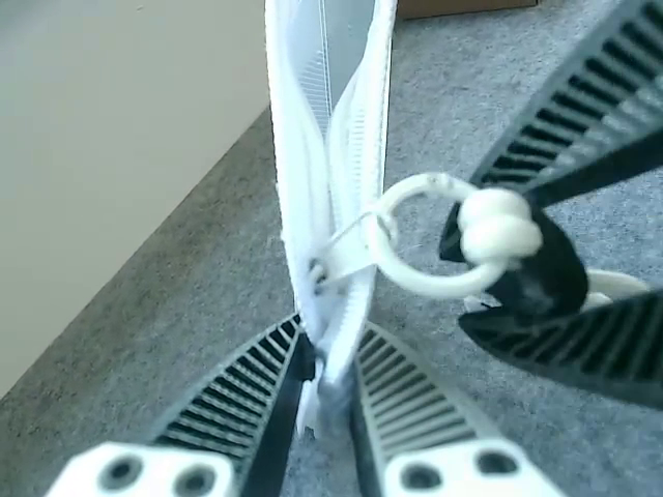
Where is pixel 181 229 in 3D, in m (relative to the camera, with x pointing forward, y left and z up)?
(0.448, 0.143, 0.020)

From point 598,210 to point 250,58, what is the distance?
387 mm

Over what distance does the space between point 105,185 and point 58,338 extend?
0.472 feet

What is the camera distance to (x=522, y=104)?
354 mm

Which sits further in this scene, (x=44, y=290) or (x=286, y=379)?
(x=44, y=290)

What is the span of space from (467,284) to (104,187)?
42.7cm

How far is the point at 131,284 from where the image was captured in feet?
1.401

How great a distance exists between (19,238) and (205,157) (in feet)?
0.621

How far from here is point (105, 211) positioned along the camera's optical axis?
17.44 inches

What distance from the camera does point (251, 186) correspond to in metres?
0.443

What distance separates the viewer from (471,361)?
0.246 metres

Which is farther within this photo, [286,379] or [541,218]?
[286,379]

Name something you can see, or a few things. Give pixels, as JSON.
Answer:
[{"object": "pouch", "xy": [326, 123]}]

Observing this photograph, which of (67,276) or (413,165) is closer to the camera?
(413,165)

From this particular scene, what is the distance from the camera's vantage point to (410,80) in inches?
17.39

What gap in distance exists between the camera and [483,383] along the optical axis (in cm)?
23.7

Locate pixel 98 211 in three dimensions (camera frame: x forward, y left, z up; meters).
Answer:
(0.439, 0.218, 0.036)

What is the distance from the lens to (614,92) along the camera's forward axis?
75 millimetres
